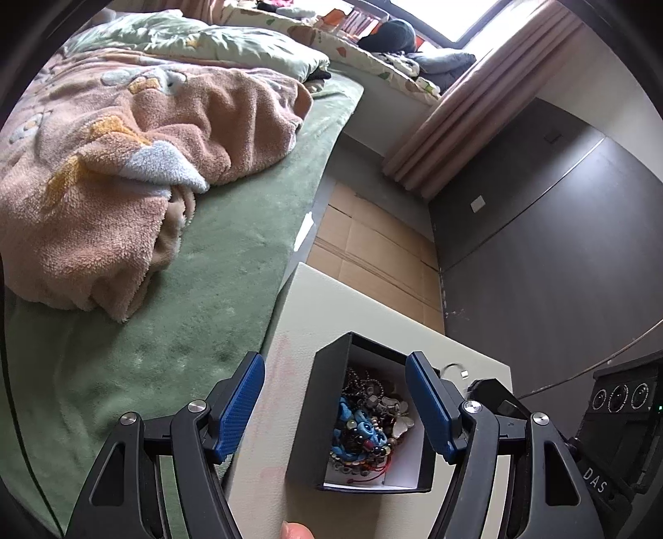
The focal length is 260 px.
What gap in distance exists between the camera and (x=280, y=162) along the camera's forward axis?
1.112ft

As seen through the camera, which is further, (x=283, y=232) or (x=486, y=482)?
(x=283, y=232)

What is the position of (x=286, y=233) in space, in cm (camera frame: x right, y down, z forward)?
(-5.4, -6.3, 28.5)

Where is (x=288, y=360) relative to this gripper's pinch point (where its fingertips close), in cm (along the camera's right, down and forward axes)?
(-3.8, 2.7, 7.9)

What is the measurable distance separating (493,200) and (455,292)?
52.6 cm

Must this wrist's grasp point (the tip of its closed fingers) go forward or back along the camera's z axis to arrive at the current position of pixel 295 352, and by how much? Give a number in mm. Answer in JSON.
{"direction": "forward", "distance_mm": 86}

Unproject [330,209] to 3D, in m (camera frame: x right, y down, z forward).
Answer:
(-0.016, -0.348, 1.086)

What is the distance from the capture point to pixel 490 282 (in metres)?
0.921

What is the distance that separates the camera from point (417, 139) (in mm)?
1215

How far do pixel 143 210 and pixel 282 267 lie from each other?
0.493 feet

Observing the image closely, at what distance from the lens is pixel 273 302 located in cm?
23.7

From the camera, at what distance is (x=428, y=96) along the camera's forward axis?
3.607 ft

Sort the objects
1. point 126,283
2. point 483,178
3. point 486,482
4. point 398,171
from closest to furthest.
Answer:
point 486,482 → point 126,283 → point 483,178 → point 398,171

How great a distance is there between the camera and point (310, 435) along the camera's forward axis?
0.157m

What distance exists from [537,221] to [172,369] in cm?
117.7

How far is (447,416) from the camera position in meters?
0.071

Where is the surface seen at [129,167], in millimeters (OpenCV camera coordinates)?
(-153, -90, 128)

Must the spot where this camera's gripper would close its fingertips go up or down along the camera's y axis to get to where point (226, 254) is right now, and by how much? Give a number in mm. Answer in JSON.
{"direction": "up", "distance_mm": 67}

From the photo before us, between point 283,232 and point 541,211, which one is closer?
point 283,232

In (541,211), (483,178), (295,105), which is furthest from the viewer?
(483,178)

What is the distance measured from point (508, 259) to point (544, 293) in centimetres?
24.9

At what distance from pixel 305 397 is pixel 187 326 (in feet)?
0.367

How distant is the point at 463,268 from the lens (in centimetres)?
111.3

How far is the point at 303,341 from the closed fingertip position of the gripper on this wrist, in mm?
100

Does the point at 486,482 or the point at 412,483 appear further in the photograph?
the point at 412,483

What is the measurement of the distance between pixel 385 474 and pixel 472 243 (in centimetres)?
119.0

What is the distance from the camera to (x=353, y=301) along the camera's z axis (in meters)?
0.281
